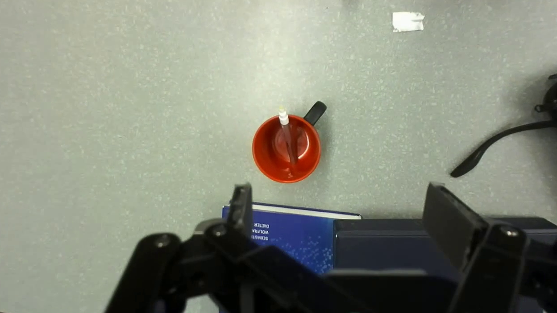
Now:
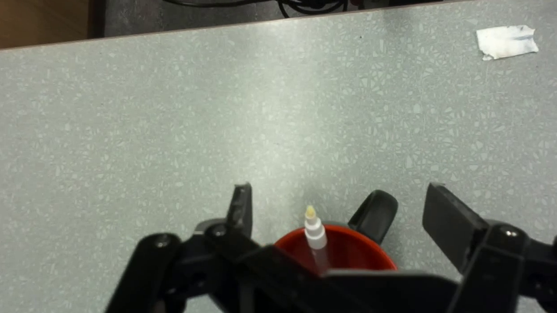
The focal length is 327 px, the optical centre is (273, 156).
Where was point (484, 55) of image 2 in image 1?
[394, 29]
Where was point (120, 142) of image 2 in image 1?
[176, 59]
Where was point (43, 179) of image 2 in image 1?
[127, 78]
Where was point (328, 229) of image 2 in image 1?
[290, 117]
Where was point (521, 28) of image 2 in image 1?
[417, 14]
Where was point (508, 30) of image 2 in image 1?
[410, 14]
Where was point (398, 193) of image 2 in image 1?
[335, 104]
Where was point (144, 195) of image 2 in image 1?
[192, 94]
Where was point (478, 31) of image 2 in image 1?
[394, 13]
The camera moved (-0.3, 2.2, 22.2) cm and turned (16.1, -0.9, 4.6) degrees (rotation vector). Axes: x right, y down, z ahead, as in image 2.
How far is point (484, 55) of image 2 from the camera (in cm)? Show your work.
Match in image 1: (394, 29)
Lens distortion: small
Without the rotation = (394, 29) rotated by (-16.1, 0.9, -4.6) degrees = (385, 117)
Disparity in x = 385 − 484 = -99 px
Pixels from centre = 385 − 273 = 112 px
Depth = (focal length × move right − pixels from centre × move ahead) / disparity = (327 × (-0.3) − 112 × 22.2) / (-99) = (-98.1 − 2486.4) / (-99) = -2584.5 / (-99) = 26.1 cm
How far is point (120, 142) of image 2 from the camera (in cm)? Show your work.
Match in image 1: (176, 59)
Lens distortion: small
Without the rotation = (176, 59) rotated by (-16.1, 0.9, -4.6) degrees = (182, 161)
Disparity in x = 182 − 120 = 62 px
Pixels from centre = 182 − 273 = -91 px
Depth = (focal length × move right − pixels from centre × move ahead) / disparity = (327 × (-0.3) − (-91) × 22.2) / 62 = (-98.1 − (-2020.2)) / 62 = 1922.1 / 62 = 31.0 cm
